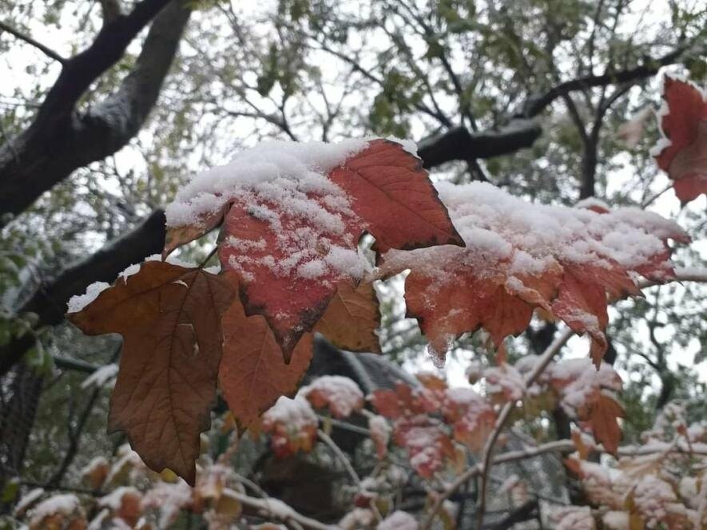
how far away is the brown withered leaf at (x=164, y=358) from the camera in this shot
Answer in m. ~0.406 meters
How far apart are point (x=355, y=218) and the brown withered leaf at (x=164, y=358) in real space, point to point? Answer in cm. ~12.3 centimeters
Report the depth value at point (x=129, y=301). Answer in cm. ~40.6 centimeters
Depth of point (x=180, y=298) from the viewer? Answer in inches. ~16.2 inches
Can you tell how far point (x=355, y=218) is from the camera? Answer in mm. ~387 millimeters
